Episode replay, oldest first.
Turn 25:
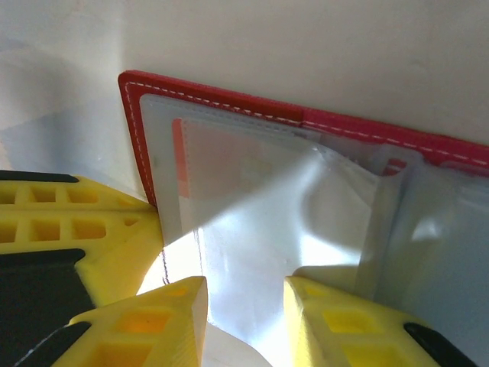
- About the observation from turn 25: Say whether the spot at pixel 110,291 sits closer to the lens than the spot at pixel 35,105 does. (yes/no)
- yes
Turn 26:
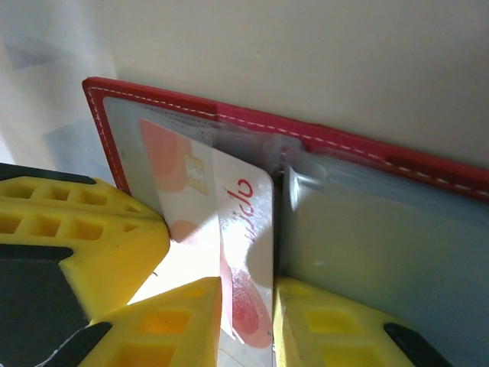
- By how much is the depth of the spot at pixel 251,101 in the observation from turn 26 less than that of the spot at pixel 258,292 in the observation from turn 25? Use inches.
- 1.3 inches
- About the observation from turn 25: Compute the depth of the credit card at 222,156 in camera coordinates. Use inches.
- 3.3 inches
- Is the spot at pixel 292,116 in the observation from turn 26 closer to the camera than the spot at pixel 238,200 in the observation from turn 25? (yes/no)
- yes
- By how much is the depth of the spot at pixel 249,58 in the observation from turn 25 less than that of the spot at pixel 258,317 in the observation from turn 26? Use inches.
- 1.1 inches
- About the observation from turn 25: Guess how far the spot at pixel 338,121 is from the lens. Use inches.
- 2.5 inches
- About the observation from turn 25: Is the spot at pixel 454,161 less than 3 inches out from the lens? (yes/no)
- yes
